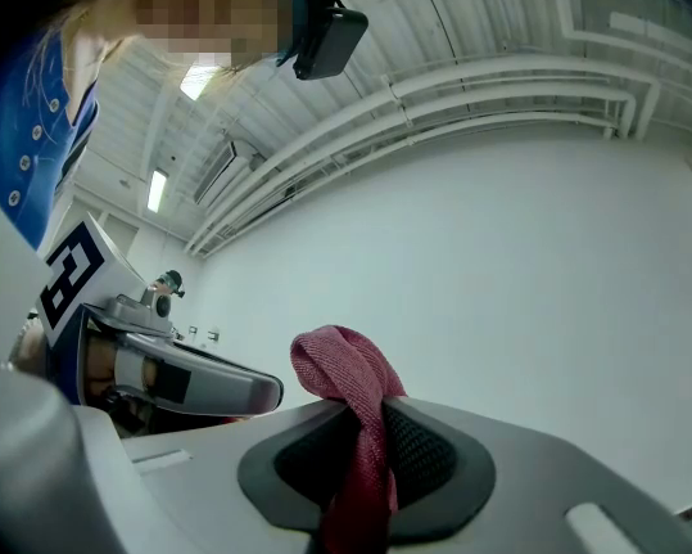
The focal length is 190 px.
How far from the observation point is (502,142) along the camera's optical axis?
3.176ft

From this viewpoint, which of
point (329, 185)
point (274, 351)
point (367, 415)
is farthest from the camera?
point (329, 185)

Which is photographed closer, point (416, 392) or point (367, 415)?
point (367, 415)

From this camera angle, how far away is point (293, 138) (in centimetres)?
173.5

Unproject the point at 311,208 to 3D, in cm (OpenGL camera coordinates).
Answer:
(-34.8, 67.4, -189.7)

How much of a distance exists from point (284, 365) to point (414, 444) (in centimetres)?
147.1

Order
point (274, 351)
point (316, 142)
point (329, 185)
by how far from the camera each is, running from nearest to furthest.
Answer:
1. point (274, 351)
2. point (316, 142)
3. point (329, 185)

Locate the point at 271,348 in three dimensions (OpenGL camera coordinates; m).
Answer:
(-0.613, -0.570, -1.478)

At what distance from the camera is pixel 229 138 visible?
5.598 feet

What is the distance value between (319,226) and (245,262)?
1.251 m

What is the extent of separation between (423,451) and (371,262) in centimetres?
116.8

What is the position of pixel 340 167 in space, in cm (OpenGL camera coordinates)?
(-6.3, 100.0, -168.4)

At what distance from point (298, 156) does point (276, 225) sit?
799mm

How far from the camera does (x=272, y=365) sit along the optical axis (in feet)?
4.586

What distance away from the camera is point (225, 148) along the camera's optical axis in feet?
5.637

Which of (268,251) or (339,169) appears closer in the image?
(339,169)

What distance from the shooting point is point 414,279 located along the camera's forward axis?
0.991 m

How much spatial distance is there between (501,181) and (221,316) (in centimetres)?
306.9

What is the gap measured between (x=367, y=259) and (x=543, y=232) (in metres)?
1.002

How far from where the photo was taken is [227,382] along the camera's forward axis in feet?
0.316

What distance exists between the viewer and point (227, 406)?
0.301 ft

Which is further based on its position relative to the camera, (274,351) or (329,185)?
(329,185)

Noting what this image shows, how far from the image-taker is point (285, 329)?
1.452 metres
